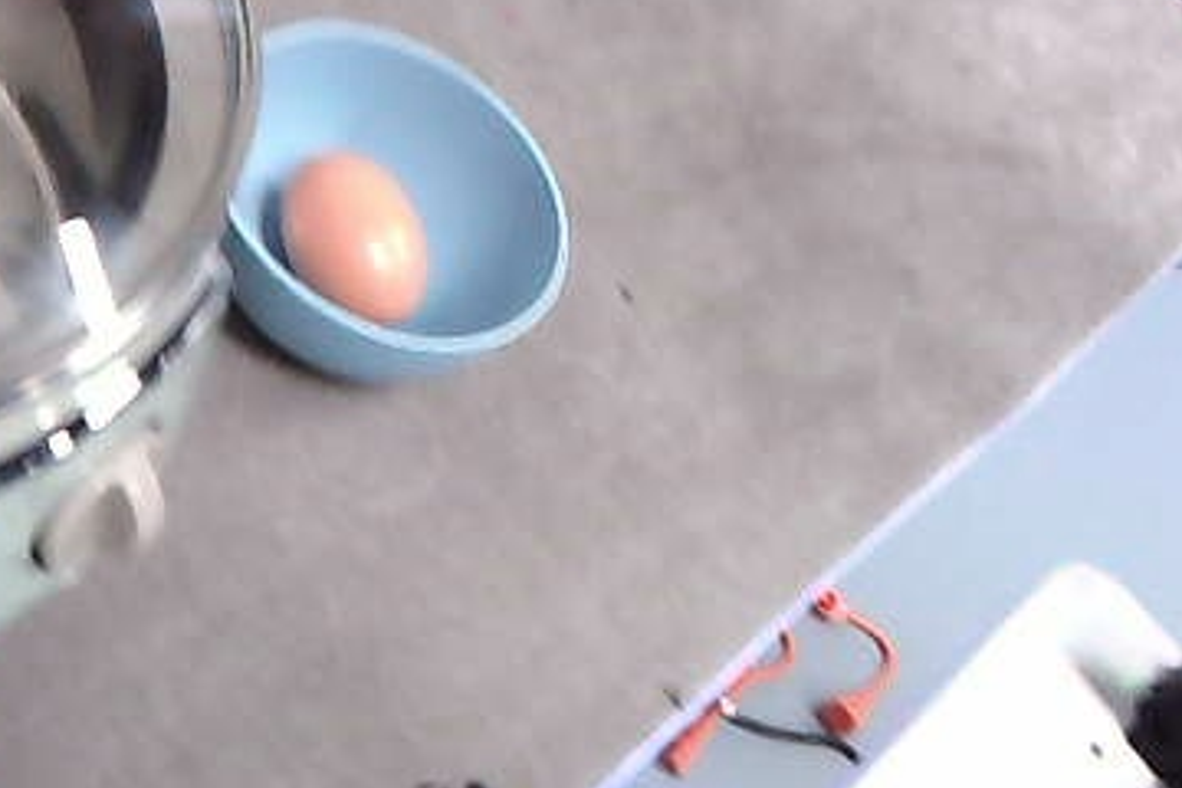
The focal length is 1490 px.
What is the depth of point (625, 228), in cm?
56.9
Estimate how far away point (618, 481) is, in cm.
50.9
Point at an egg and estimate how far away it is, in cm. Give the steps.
Location: (349, 221)
Edge pixels: (284, 238), (425, 238)
Size in pixels = 425 − 284 = 141 px
Actual size ≈ 4.7 cm
Depth = focal length × actual size ÷ size in pixels = 1490 × 4.7 ÷ 141 = 49.7 cm
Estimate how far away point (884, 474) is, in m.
0.56
